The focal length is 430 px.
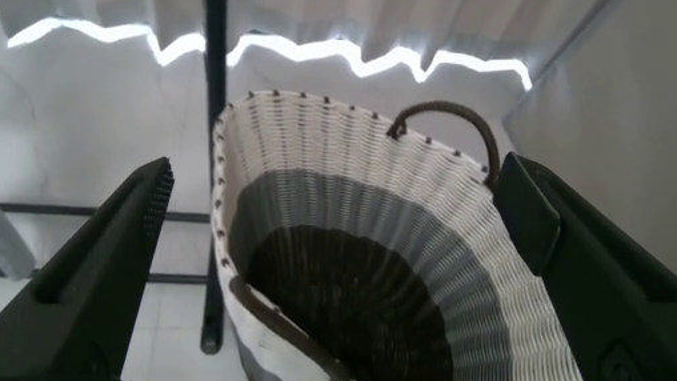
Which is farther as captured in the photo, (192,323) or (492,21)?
(492,21)

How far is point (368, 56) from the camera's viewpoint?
1.340 meters

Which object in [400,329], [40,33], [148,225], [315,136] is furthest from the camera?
[40,33]

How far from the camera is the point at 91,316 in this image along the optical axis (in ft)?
0.302

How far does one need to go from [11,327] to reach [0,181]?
3.476ft

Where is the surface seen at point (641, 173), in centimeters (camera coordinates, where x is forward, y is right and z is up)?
(99.9, 66.3, 3.7)

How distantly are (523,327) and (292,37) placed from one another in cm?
104.4

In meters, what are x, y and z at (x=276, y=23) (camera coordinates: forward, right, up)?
(1.272, -0.186, 0.501)

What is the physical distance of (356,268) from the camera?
2.764 ft

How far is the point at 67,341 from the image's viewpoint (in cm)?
8.3

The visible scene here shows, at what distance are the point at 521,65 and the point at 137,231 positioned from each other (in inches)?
59.41

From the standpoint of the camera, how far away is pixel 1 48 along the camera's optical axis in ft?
3.515

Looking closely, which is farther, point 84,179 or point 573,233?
point 84,179

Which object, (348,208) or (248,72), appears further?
(248,72)

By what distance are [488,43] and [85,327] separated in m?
1.462

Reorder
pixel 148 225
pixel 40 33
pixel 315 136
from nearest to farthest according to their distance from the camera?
pixel 148 225 < pixel 315 136 < pixel 40 33

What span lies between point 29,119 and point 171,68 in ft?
1.221

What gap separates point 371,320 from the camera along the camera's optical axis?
0.840 meters

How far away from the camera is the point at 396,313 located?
818mm

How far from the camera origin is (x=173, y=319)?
80.8 cm

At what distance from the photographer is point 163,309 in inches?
31.96

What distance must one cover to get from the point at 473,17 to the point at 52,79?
1181 millimetres

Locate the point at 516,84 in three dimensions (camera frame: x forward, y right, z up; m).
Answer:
(1.450, 0.577, 0.347)
